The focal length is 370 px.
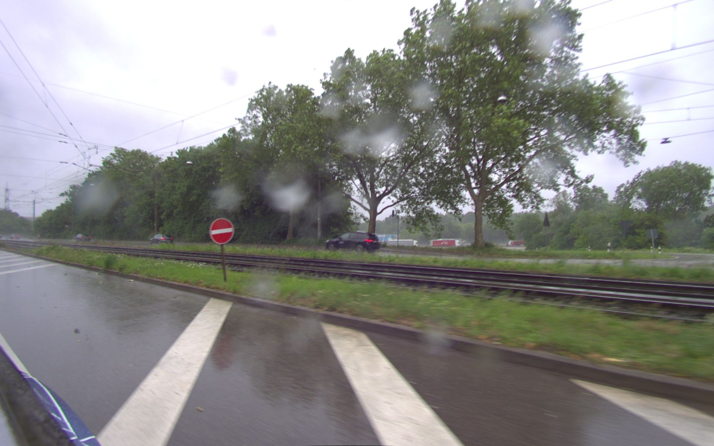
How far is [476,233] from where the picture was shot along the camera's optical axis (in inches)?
1170

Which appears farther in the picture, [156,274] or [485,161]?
[485,161]

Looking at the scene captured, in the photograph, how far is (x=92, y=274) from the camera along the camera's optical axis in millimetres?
13846

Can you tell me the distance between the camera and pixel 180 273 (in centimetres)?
1025

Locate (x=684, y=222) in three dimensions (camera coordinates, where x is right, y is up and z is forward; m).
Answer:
(62.27, -0.10, 69.35)

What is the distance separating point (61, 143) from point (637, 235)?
3493 inches

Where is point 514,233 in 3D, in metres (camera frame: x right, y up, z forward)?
(14.52, -1.01, 33.13)

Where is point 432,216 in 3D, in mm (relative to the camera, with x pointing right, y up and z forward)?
(8324, 507, 38185)

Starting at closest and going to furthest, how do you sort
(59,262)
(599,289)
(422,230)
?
(599,289) → (59,262) → (422,230)

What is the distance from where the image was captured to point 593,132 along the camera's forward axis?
80.0 ft

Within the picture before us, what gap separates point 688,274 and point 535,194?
79.2 feet

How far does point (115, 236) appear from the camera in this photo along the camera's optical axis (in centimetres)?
7697

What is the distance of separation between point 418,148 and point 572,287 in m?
27.8

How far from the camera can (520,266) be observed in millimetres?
12164

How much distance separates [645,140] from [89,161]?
38.1 meters

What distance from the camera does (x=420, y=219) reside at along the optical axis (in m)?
33.2

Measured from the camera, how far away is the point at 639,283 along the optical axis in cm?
918

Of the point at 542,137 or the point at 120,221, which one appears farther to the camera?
the point at 120,221

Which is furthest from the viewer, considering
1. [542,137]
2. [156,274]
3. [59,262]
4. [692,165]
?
[692,165]

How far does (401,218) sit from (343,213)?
684 centimetres

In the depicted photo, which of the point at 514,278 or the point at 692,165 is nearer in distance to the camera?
the point at 514,278

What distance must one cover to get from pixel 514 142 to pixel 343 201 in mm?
22088

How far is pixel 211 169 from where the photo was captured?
5403cm
